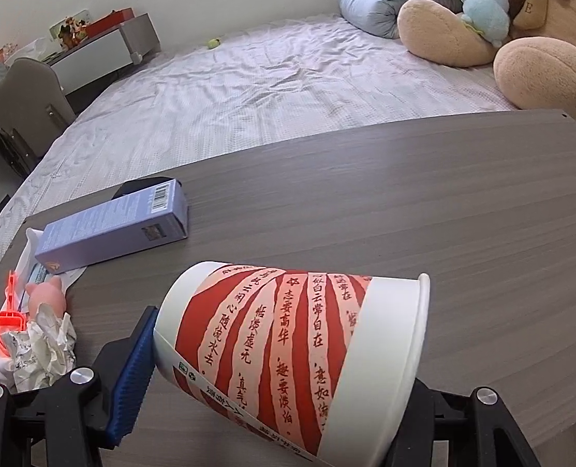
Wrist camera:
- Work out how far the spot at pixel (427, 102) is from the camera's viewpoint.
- Roughly 0.541 m from the viewpoint.
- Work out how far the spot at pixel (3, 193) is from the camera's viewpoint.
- Roughly 1.246 m from the viewpoint.
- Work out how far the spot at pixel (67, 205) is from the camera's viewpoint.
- Roughly 0.336 m from the viewpoint.
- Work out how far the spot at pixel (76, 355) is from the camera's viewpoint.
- Roughly 0.185 m from the viewpoint.
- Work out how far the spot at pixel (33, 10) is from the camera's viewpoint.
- Roughly 1.038 m from the viewpoint.
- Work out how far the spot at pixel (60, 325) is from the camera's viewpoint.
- Roughly 0.168 m from the viewpoint.
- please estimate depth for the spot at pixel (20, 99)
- It's 0.884 m away.
